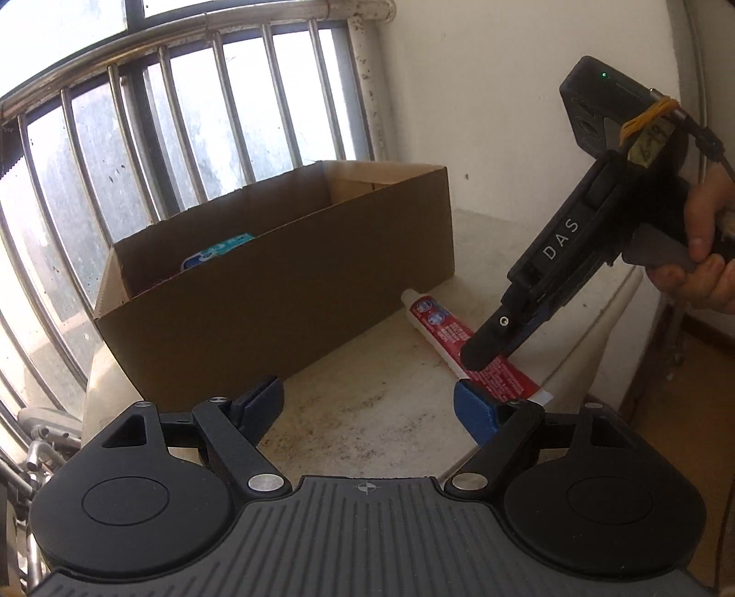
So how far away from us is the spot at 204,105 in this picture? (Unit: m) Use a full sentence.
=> The spot at 204,105 lies at roughly 0.625m from the camera.
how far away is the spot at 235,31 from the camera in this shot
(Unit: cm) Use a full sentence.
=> The range from the camera to the spot at 235,31 is 56.7cm.
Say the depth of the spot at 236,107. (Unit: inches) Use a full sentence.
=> The camera sees the spot at 236,107 at a depth of 25.0in.
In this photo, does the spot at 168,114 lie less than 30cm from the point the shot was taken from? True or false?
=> false
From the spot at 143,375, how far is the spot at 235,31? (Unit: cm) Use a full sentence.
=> The direct distance between the spot at 143,375 and the spot at 235,31 works out to 78.1cm.
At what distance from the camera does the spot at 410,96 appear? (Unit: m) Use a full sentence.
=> In camera coordinates, the spot at 410,96 has a depth of 0.807m.
